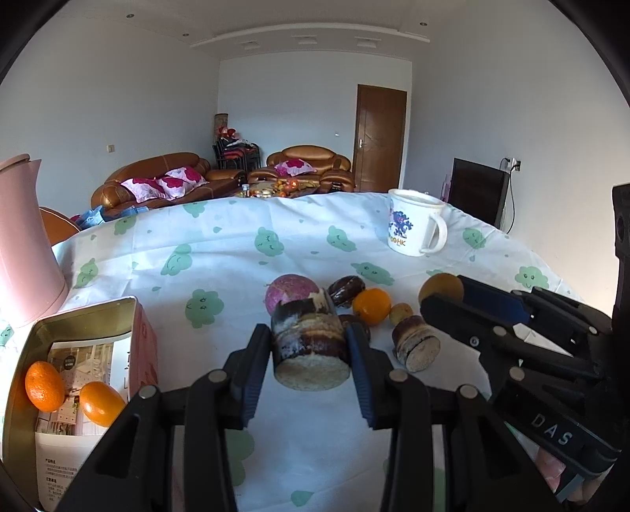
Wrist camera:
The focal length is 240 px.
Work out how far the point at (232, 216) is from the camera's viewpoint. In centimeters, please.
38.1
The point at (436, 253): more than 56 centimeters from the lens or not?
No.
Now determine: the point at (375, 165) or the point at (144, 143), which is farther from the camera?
point at (375, 165)
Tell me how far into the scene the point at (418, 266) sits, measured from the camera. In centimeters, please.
34.9
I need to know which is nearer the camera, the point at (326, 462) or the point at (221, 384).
point at (221, 384)
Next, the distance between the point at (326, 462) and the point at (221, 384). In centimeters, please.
10.2
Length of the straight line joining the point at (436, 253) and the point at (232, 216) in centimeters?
36.0
